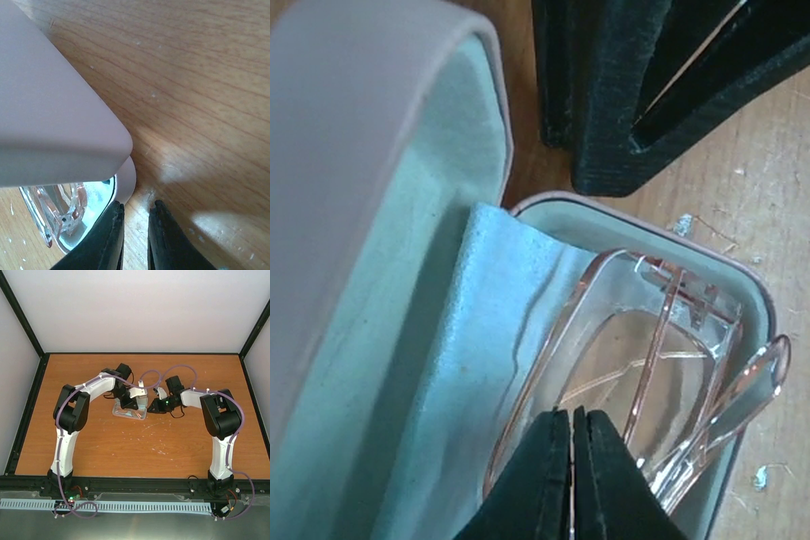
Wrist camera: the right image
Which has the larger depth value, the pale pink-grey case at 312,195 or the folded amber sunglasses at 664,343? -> It's the folded amber sunglasses.
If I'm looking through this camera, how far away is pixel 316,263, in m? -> Estimated at 0.051m.
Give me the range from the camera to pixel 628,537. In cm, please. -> About 5.8cm from the camera.
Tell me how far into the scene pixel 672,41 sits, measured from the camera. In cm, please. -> Looks like 10.4cm.
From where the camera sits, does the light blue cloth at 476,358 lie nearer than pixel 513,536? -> No
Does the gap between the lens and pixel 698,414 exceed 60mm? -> Yes
